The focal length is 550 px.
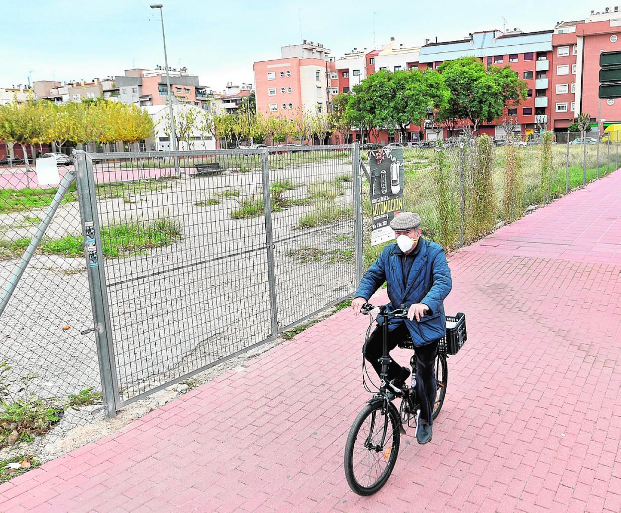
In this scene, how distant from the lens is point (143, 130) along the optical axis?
54.7 m

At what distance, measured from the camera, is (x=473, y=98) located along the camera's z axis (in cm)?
6844

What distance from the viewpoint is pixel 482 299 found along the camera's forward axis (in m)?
7.82

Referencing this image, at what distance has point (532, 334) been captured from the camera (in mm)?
6473

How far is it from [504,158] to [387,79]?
56.0 meters

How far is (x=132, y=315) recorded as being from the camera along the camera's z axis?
7473 mm

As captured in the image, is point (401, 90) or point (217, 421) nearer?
point (217, 421)

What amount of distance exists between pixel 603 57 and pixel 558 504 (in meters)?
7.48

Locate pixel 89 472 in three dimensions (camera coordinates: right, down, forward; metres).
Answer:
(-1.55, 1.52, 3.89)

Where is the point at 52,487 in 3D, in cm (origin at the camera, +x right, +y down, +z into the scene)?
(-173, 155, 372)

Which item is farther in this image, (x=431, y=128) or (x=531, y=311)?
(x=431, y=128)

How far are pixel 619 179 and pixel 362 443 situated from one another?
25646mm

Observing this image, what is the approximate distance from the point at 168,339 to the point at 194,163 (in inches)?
109

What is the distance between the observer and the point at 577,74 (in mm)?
73938

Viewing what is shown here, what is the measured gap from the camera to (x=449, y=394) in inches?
197

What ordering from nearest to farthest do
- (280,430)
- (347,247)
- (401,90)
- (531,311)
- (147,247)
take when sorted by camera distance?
(280,430), (147,247), (531,311), (347,247), (401,90)

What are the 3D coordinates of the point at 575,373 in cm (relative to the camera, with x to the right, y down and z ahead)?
(258, 113, 539)

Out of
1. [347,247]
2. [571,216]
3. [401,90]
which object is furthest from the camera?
[401,90]

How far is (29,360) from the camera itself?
605 cm

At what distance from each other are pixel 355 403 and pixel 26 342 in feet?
14.1

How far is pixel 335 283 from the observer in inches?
331

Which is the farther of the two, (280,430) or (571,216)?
(571,216)

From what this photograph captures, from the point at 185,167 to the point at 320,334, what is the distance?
2.74 meters
